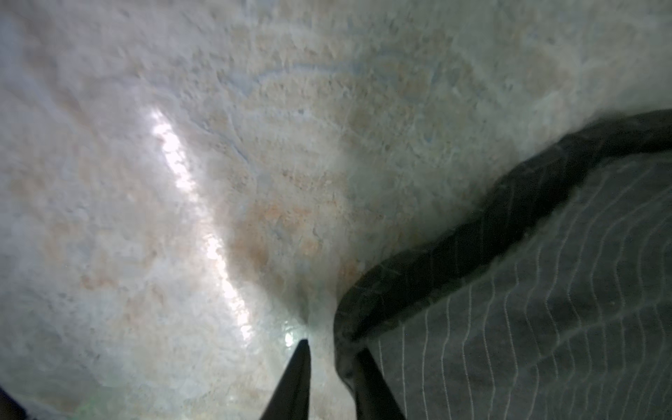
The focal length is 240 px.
**How far into the scene is point (400,146), counting from the camera?
Options: 22.7 cm | 5.0 cm | 13.7 cm | 8.3 cm**
8.3 cm

**What's the camera's distance to point (525,186)?
Options: 9.4 cm | 18.7 cm**
9.4 cm

**quick check: point (159,319) or point (252,15) closer to cam?
Options: point (159,319) | point (252,15)**
point (252,15)

**How far off is point (301,349) from whoever took this picture?
Options: 4.7 cm | 8.5 cm**
8.5 cm

